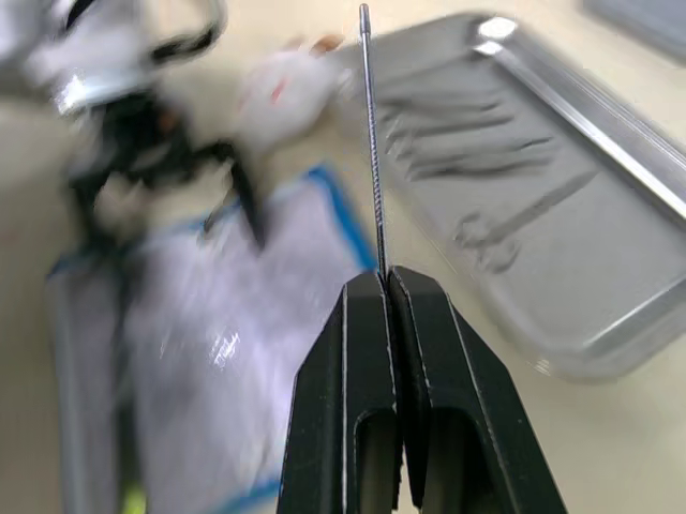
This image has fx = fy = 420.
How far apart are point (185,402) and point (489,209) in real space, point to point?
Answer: 23.1 centimetres.
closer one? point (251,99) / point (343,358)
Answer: Point (343,358).
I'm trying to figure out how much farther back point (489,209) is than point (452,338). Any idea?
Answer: 23.1 centimetres.
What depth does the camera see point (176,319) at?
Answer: 23.8 centimetres.
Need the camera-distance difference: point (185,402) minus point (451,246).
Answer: -6.3 centimetres.
